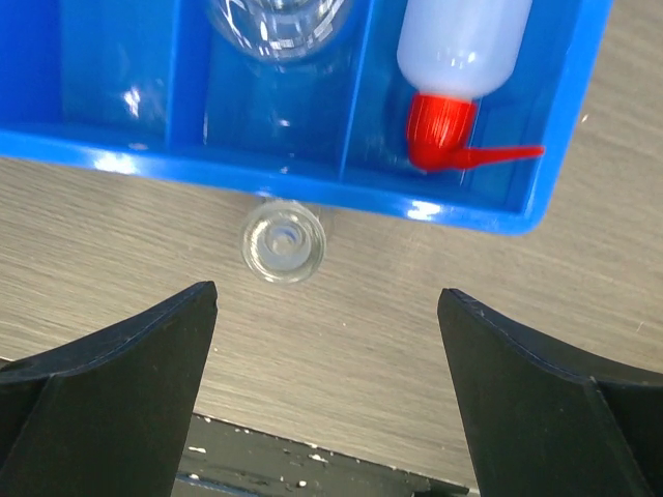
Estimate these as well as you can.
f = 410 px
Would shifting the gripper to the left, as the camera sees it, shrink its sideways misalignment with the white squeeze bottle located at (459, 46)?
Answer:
No.
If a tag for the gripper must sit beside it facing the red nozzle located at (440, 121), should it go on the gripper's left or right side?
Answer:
Right.
